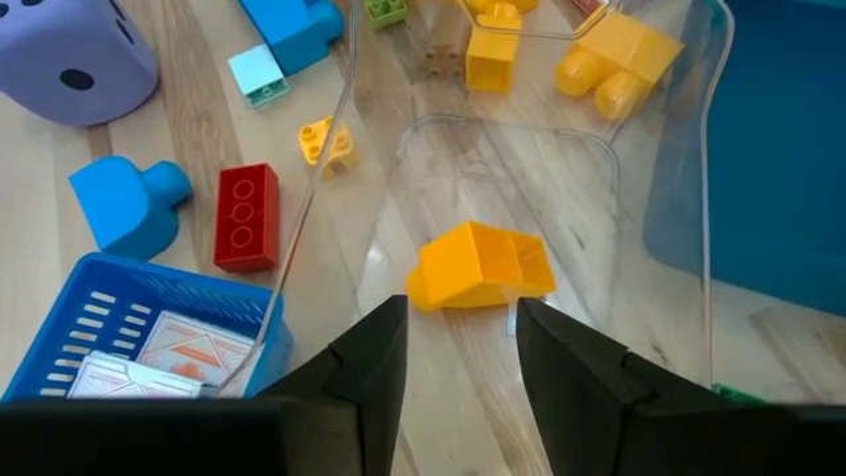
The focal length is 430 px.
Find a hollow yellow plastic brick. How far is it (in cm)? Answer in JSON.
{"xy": [483, 269], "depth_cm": 20.0}
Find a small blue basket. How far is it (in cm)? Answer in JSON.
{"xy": [119, 290], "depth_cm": 23.2}
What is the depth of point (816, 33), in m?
0.309
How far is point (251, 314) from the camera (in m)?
0.232
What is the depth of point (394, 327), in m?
0.085
